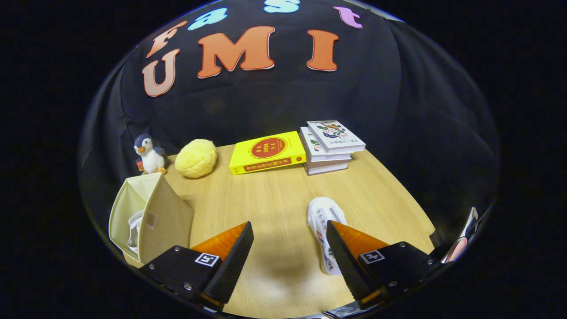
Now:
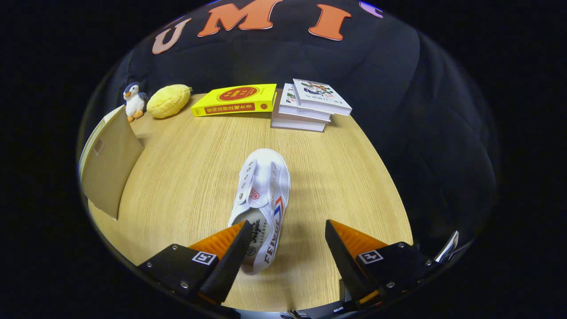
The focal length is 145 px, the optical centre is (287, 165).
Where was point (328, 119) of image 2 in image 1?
[349, 158]
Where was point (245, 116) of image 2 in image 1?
[282, 168]
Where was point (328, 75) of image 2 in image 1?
[330, 107]
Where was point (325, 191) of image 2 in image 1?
[367, 216]
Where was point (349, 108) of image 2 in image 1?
[363, 144]
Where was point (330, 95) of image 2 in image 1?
[344, 134]
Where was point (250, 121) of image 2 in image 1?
[289, 172]
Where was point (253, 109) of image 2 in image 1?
[290, 162]
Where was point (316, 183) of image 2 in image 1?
[360, 214]
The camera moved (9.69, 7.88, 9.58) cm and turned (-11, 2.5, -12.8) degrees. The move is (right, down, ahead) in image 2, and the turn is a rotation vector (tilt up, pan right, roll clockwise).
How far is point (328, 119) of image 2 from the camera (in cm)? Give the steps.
Same point in image 1: (349, 158)
Lens distortion: too large to triangulate
Depth ≈ 40.6 cm
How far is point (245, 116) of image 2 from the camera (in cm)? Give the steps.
Same point in image 1: (282, 168)
Lens distortion: too large to triangulate
Depth ≈ 41.8 cm
